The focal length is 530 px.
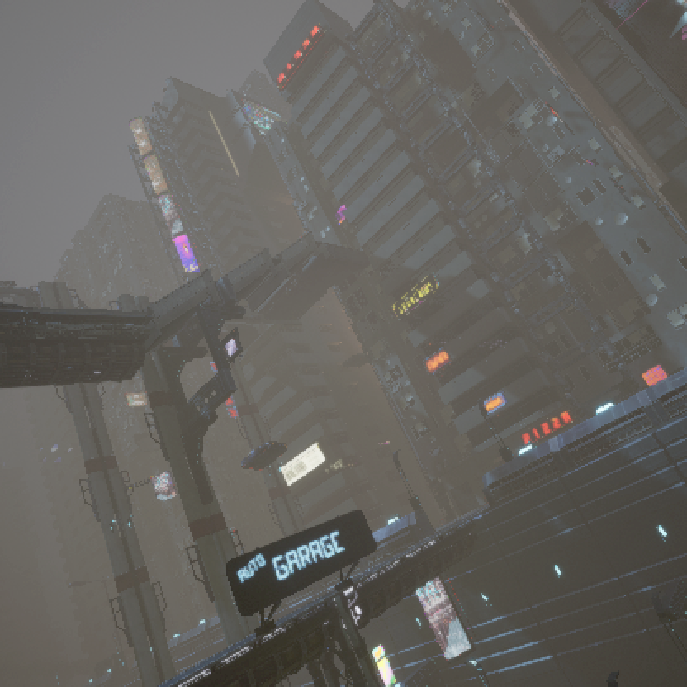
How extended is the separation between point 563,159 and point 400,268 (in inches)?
668

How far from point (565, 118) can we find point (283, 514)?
1707 inches

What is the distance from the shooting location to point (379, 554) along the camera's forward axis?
40.3m

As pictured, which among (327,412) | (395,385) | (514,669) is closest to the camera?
(514,669)

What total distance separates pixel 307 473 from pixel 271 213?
38.0 m

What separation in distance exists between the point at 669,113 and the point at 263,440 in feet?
151

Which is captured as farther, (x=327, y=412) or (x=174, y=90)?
(x=174, y=90)

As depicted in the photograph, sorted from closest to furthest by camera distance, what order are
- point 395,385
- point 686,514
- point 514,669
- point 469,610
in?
point 686,514 → point 514,669 → point 469,610 → point 395,385

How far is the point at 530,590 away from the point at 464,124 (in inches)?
1566

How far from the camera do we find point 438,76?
50.5 metres

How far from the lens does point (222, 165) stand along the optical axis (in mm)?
76536

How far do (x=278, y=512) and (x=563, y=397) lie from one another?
28445 millimetres

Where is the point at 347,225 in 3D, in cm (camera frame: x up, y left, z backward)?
(1315, -63, -5855)

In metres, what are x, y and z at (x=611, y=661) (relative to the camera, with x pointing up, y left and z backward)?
(-17.91, -15.19, -28.96)

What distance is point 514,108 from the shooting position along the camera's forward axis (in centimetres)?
4692

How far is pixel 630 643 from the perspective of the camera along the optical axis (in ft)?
92.3

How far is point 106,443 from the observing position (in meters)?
44.1

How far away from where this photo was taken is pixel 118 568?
39.6 metres

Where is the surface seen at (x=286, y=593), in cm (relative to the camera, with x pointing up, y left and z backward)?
(-956, 211, -2059)

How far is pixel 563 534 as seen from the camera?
30492 mm

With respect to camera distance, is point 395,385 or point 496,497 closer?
point 496,497

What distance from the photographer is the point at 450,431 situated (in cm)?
4987

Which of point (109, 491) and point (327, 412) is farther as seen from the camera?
point (327, 412)
